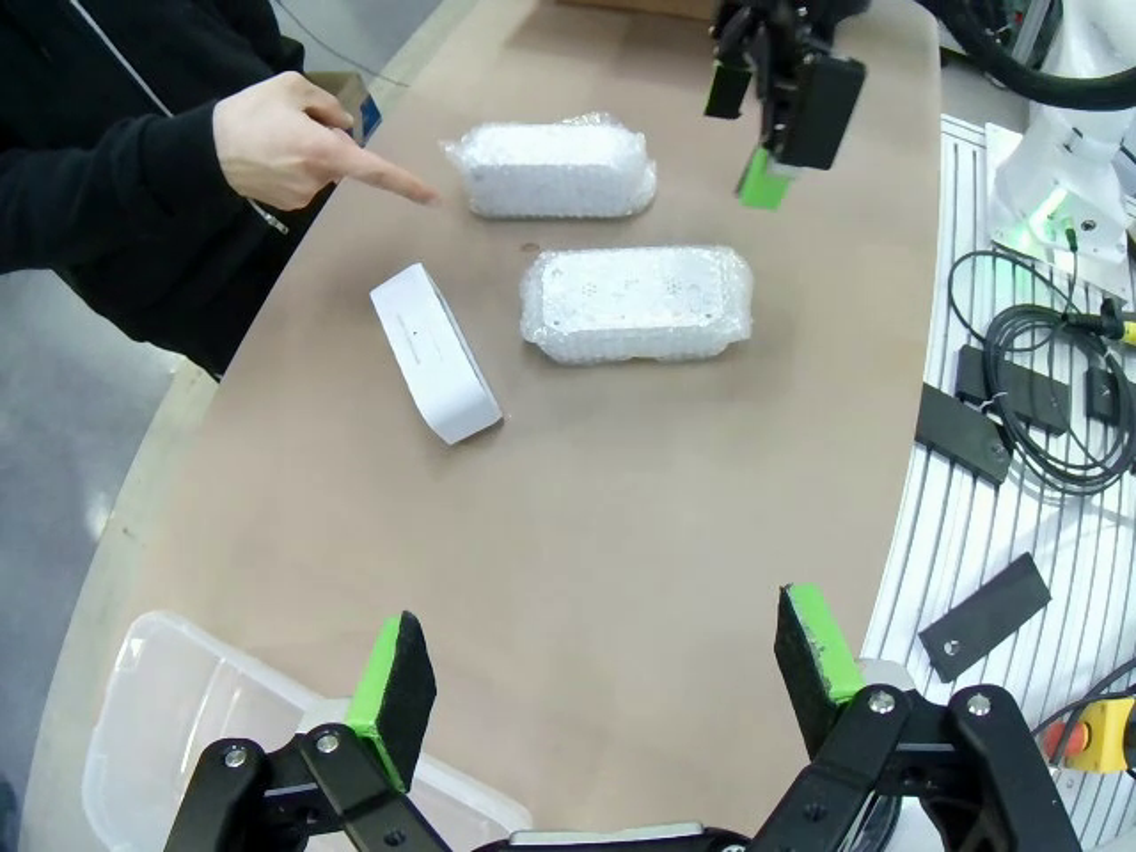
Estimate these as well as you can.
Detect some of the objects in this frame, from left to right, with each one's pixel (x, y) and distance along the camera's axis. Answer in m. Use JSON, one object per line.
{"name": "clear plastic bin", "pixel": [174, 689], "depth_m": 0.412}
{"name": "white cardboard box", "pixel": [444, 380], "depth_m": 0.445}
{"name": "bubble-wrapped package", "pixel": [593, 165], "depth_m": 0.490}
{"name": "bubble-wrapped package", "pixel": [661, 302], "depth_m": 0.463}
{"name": "black flat plate", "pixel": [945, 425], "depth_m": 0.584}
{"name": "black flat plate", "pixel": [1001, 606], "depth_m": 0.512}
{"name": "black flat plate", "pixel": [1041, 402], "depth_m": 0.573}
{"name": "black flat plate", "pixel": [1101, 393], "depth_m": 0.561}

